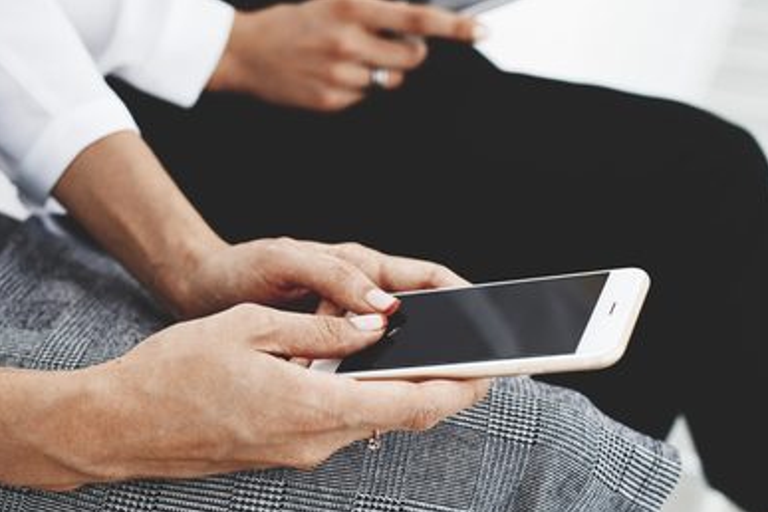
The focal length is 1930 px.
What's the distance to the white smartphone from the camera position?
0.808 m
